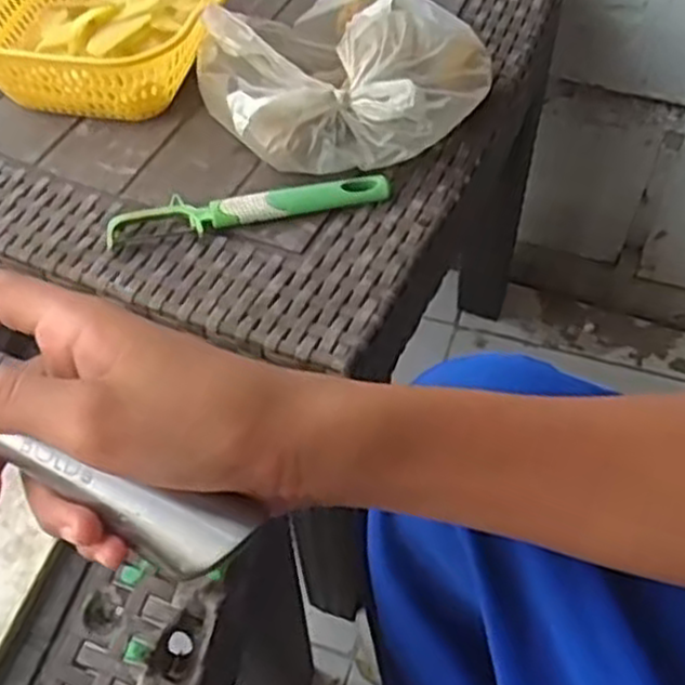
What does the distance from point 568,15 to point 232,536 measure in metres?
0.66

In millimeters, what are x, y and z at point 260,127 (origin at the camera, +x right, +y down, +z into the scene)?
(-51, -134, 513)

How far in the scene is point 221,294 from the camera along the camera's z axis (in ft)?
1.56

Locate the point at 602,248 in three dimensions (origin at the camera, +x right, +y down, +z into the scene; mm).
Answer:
(304, -111, 979)

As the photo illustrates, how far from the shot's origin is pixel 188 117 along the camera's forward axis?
565 millimetres

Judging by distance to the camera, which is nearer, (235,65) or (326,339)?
(326,339)

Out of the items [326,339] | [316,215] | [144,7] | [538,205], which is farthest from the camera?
[538,205]

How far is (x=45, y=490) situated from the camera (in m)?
0.29

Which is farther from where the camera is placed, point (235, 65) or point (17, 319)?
point (235, 65)

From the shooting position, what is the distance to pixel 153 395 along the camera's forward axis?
26.5 cm

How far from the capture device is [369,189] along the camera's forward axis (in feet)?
1.68

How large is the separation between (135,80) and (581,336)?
2.165ft

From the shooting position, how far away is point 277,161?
527mm

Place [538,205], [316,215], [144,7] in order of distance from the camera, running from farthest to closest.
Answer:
[538,205]
[144,7]
[316,215]

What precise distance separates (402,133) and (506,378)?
0.585 ft

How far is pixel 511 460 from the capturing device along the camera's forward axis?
0.29 metres

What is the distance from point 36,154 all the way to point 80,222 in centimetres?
7.8

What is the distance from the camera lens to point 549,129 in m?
0.89

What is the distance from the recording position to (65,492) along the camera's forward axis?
28.6 cm

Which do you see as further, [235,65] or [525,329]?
[525,329]

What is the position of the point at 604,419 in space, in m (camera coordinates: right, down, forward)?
(0.094, 0.027, 0.305)

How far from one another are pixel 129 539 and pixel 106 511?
0.01m

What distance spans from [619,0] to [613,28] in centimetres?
2.9
